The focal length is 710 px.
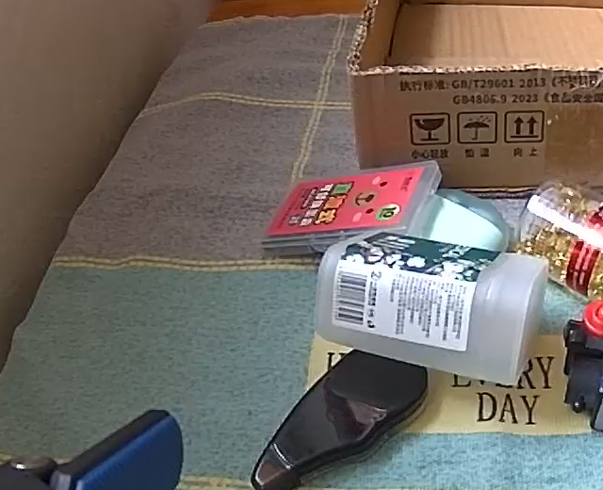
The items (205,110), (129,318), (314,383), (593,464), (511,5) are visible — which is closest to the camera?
(593,464)

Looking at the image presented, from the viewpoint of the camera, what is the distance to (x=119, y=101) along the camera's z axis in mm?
519

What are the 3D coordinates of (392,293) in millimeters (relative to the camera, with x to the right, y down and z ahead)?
(34, 18, 259)

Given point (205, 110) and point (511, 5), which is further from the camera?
point (511, 5)

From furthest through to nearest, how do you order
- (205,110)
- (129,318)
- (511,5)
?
1. (511,5)
2. (205,110)
3. (129,318)

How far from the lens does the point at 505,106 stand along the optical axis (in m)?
0.333

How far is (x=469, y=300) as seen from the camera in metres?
0.246

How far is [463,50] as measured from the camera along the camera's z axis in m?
0.471

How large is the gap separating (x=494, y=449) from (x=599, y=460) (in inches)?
1.66

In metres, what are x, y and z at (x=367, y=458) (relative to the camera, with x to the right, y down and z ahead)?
(0.025, 0.084, 0.266)

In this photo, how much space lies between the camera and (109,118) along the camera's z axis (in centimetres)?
50.7

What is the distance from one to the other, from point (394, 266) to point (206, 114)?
0.247 m

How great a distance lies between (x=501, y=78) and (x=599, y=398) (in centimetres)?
16.1

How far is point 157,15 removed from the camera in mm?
582

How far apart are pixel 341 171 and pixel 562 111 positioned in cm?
13.2

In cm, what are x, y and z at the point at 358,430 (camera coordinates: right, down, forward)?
(2.1, 7.1, 26.2)

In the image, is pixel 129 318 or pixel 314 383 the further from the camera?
pixel 129 318

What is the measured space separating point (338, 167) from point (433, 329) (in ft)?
0.571

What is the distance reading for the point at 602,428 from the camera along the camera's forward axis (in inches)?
9.90

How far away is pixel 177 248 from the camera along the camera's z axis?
37.7cm

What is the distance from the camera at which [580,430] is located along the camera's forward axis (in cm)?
25.8

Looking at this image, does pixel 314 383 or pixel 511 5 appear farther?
pixel 511 5

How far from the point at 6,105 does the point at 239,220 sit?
0.155 m
